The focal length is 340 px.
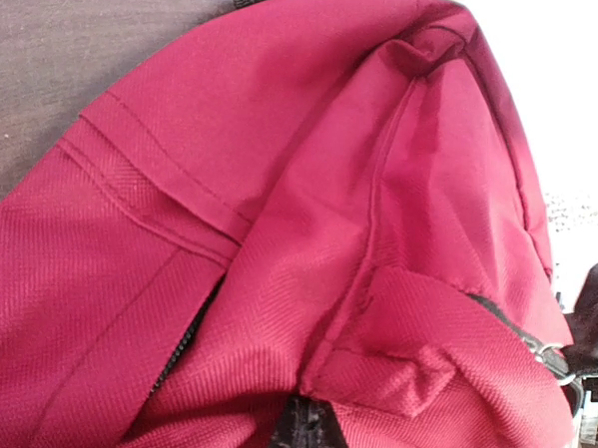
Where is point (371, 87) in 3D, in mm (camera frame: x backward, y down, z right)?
(-140, -61, 32)

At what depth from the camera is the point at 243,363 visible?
75mm

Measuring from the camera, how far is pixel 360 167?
0.123 metres

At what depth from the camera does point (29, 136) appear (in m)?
0.078

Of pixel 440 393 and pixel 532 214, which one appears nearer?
pixel 440 393

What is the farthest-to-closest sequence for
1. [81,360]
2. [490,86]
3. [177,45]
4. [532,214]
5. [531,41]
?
[531,41] > [532,214] > [490,86] > [177,45] > [81,360]

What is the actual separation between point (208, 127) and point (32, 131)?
0.058 metres

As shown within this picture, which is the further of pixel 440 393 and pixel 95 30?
pixel 95 30

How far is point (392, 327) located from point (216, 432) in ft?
0.171

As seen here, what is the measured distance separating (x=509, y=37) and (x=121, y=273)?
0.804 m

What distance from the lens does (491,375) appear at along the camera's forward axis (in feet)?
0.216

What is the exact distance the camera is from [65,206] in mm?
72

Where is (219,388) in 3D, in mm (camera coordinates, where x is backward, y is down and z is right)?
(-72, 39, -19)

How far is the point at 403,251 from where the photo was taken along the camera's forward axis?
0.335 feet

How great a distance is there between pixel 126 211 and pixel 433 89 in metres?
0.145

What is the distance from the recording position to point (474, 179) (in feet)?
0.396

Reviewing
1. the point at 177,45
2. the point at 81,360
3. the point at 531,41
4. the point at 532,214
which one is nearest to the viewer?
the point at 81,360

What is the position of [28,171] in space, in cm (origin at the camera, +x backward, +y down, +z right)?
(-7.7, -1.7, -8.0)

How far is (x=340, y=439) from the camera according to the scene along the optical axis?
6.5 cm

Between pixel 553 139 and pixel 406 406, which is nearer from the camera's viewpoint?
pixel 406 406

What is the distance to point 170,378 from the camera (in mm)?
70

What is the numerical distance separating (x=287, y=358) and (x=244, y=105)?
0.263 feet

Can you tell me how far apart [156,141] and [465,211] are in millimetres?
106
